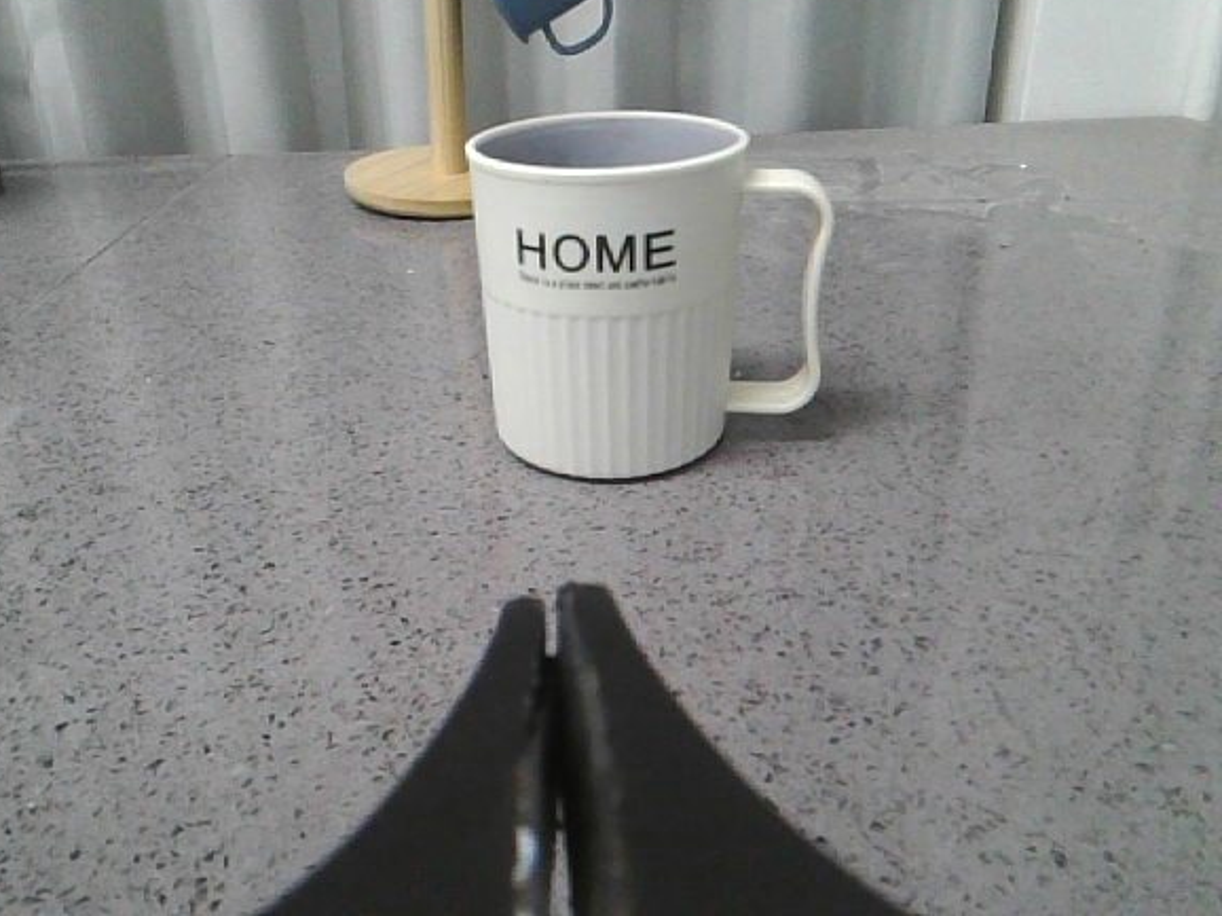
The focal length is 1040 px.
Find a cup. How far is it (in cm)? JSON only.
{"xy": [603, 208], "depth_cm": 28.2}
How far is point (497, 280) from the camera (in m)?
0.309
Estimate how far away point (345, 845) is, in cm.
7.0
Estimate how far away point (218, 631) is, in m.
0.264
